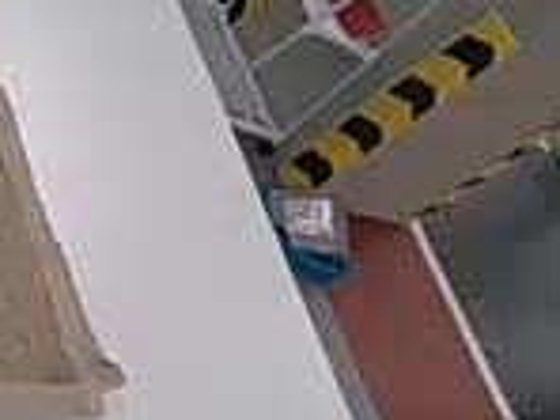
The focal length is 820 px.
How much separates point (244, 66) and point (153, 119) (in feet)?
6.74

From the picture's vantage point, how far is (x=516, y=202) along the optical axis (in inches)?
189.52

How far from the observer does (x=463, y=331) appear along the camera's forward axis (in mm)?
3107

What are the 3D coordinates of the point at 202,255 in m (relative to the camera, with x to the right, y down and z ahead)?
(-0.050, 0.029, 0.523)

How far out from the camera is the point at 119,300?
1.443 feet

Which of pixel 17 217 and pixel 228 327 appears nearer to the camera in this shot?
pixel 17 217

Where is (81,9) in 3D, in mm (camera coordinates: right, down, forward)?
(-141, -142, 573)

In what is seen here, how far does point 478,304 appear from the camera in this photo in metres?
3.40

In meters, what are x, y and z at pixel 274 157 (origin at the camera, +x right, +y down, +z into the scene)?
(-0.022, -0.164, 2.550)

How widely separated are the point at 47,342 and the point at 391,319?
7.886ft

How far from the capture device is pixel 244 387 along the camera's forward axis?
1.582 ft

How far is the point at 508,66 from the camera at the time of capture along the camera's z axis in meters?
2.34

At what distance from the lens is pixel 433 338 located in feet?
9.45

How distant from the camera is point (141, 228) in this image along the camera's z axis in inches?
19.26

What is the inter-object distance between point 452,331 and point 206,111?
2543 millimetres

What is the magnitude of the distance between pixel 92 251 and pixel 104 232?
19 mm

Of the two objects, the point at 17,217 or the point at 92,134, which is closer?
the point at 17,217

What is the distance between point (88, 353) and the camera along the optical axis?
0.39 metres

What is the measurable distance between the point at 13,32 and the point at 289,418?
291mm

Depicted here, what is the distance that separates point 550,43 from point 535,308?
192.0 centimetres
